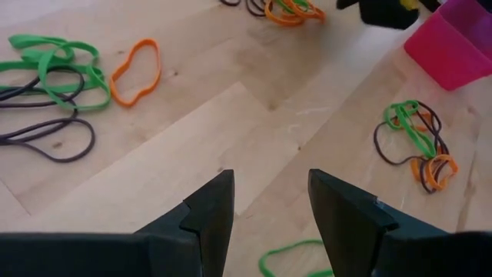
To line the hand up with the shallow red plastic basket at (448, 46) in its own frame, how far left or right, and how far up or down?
29 cm right / 6 cm up
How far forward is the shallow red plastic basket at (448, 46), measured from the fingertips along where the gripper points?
30 cm
